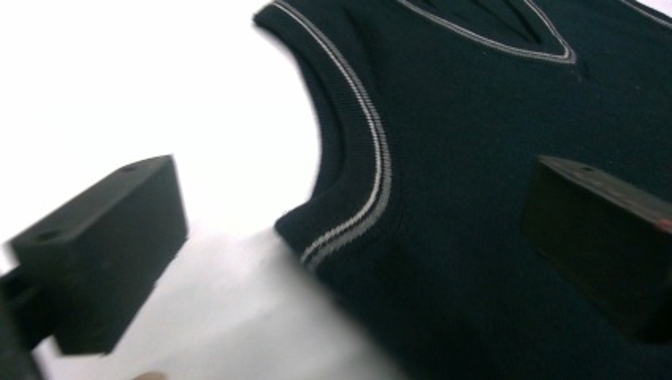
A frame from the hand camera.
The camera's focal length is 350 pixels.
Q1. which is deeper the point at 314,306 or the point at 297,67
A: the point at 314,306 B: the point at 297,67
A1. B

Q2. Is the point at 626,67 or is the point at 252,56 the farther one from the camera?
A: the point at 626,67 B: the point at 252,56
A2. A

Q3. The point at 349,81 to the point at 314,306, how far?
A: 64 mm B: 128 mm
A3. B

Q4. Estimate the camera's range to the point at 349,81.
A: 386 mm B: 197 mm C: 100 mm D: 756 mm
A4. B

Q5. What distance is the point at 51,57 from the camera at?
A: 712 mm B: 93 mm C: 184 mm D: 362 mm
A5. C

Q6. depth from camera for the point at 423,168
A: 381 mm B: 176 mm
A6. B

